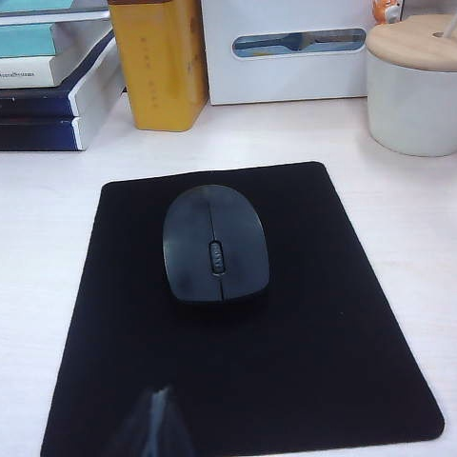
### Knock the white cup into the black mouse: which way does the black mouse go on camera, right or left?
left

### If the white cup tows the black mouse behind it, which way is the pair heading in the image, left or right?
right

### Trimming the image from the top edge downward, which of the white cup or the black mouse stays visible longer?
the black mouse

